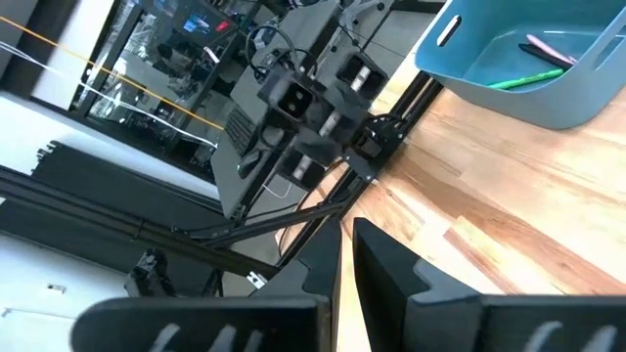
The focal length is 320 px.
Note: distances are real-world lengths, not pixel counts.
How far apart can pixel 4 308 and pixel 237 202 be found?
91.39 inches

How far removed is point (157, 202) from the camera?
10.016 feet

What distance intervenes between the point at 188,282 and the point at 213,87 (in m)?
2.050

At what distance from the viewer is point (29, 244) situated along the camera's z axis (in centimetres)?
249.2

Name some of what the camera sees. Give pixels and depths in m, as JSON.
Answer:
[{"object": "pink pen", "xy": [548, 47], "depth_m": 0.496}, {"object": "green pen", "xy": [528, 76], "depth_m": 0.500}]

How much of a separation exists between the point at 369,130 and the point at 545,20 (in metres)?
0.347

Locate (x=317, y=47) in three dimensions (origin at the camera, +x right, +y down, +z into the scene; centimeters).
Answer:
(-0.3, -40.9, 100.1)

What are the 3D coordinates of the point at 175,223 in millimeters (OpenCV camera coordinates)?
(-1367, 447, 3026)

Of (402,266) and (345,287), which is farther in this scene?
(345,287)

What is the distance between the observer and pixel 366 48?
9.719 ft

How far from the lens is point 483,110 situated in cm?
54.5

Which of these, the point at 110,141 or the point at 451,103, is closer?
the point at 451,103

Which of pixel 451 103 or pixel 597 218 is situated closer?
pixel 597 218

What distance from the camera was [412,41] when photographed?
241.3 cm

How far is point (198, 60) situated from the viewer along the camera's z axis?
344.1 cm

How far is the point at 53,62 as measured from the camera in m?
2.989

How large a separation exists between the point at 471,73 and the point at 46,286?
10.358ft

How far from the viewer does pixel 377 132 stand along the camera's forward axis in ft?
2.236
